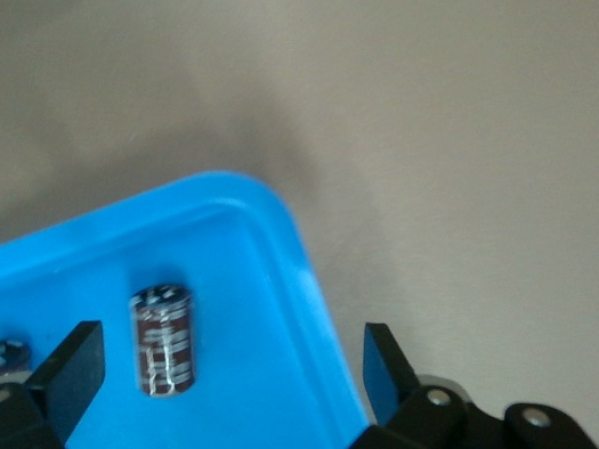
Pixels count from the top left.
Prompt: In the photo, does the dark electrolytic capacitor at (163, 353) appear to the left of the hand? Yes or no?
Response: Yes.

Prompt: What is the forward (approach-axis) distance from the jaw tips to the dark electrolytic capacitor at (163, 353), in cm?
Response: Roughly 3.9 cm.

